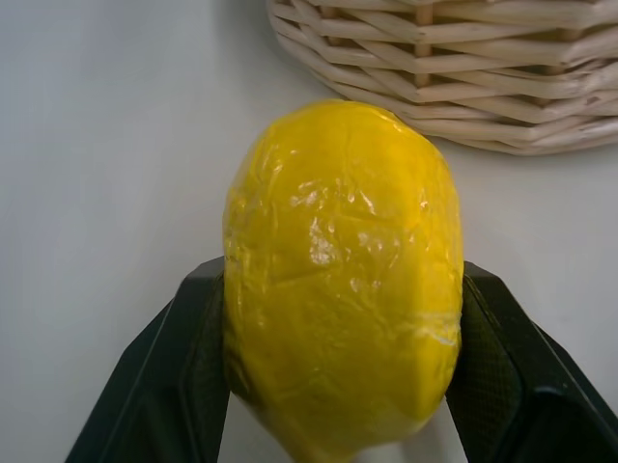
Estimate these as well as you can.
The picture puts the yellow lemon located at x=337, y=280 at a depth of 61 mm.
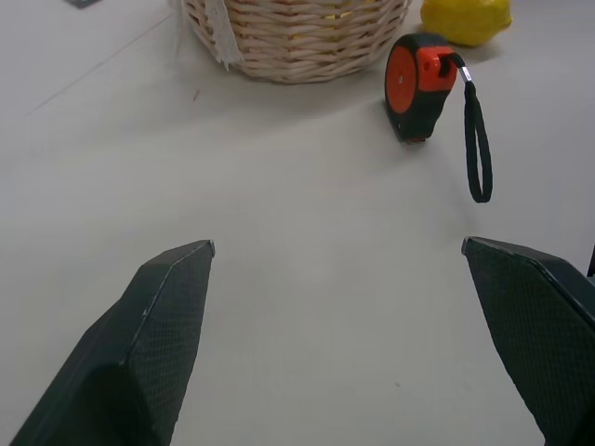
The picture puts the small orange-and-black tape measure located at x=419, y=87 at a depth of 233 mm.
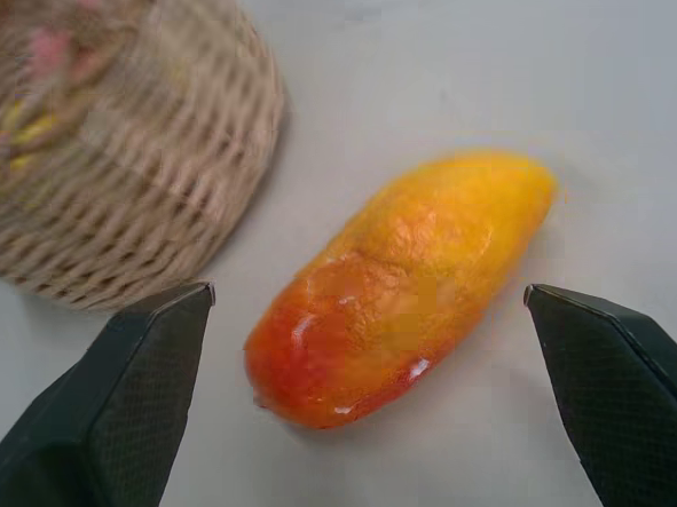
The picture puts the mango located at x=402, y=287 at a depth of 128 mm.
